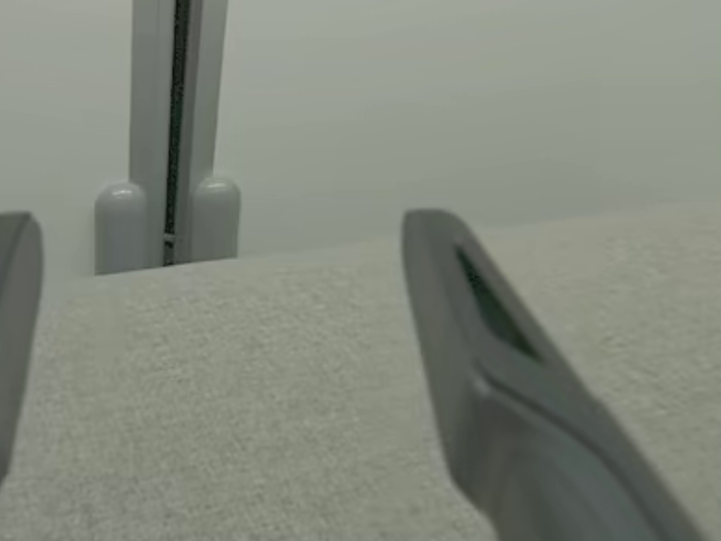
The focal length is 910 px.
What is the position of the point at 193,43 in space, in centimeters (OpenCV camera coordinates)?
(-11.8, -16.2, 63.3)

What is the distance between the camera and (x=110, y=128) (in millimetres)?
633

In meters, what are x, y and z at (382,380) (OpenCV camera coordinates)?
(0.007, 0.036, 0.310)

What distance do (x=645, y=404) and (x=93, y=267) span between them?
475mm

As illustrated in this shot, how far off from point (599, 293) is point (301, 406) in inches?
5.92

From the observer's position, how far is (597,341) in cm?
34.7

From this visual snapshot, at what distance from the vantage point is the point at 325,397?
0.975ft

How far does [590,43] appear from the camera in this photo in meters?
0.776

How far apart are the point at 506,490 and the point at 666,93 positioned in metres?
0.821

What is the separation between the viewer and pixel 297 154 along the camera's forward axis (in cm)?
71.3

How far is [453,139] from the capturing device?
2.527ft

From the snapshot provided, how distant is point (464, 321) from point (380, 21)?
2.033ft

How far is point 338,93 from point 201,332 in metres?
0.407

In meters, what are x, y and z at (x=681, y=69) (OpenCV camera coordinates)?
(0.282, -0.179, 0.834)

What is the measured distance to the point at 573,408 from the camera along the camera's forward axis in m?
0.082

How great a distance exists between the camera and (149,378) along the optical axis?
0.975 ft

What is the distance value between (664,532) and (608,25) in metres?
0.759

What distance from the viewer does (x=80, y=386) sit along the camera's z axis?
290 millimetres
